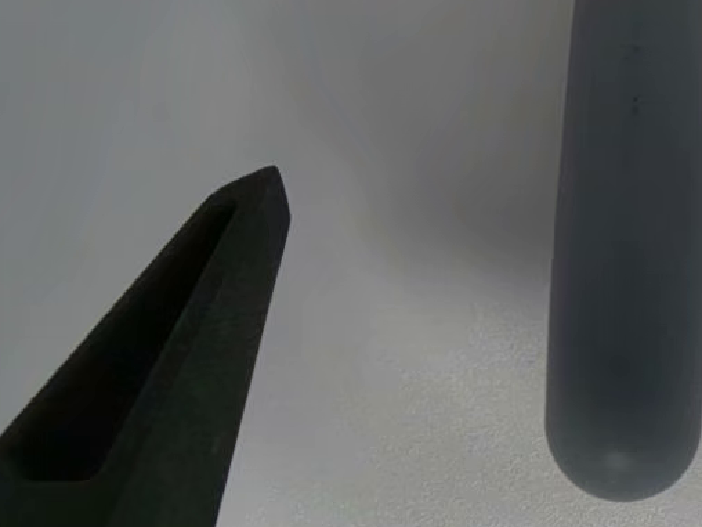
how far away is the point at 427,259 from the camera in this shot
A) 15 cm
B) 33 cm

A)

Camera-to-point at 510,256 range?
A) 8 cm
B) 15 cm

B)

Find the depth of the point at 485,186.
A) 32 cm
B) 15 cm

B)

